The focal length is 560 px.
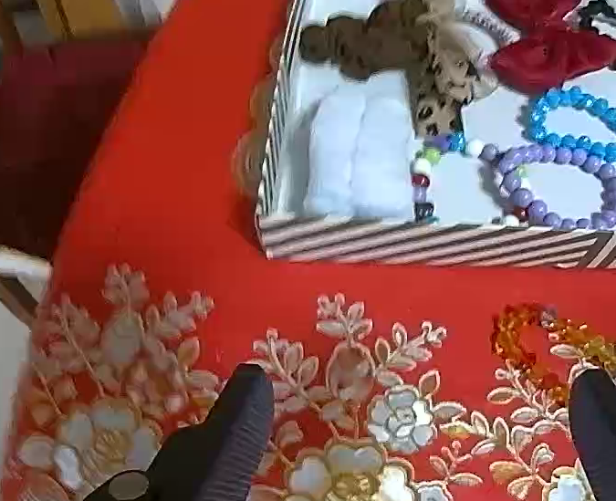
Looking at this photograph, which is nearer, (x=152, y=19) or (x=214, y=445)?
(x=214, y=445)

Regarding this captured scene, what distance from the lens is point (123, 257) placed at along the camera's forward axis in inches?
10.52

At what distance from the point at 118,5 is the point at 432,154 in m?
0.940

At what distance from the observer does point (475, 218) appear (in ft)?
0.869

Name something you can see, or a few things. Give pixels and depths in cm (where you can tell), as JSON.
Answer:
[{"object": "red cushion", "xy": [26, 159], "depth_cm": 73.4}, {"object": "blue bead bracelet", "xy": [584, 122]}, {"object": "red bow", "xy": [546, 40], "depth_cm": 31.1}, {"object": "striped tray", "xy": [546, 250], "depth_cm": 23.2}, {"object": "orange-and-mixed bead bracelet", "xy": [555, 346]}]

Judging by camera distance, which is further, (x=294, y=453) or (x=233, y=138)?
(x=233, y=138)

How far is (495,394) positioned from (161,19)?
2.764ft

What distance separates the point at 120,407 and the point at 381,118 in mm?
176

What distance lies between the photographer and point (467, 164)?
0.281m

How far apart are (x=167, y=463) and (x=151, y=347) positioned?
161mm

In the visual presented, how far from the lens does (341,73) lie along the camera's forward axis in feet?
1.046

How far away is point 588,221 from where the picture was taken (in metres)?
0.250

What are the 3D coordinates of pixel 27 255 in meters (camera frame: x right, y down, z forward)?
(-0.357, 0.008, 0.650)

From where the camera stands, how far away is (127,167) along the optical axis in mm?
297

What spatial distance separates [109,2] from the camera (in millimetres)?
1190

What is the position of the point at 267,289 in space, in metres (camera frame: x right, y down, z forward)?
(-0.018, 0.018, 0.254)

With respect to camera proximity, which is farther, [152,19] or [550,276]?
[152,19]

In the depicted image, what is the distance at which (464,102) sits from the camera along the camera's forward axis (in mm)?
287
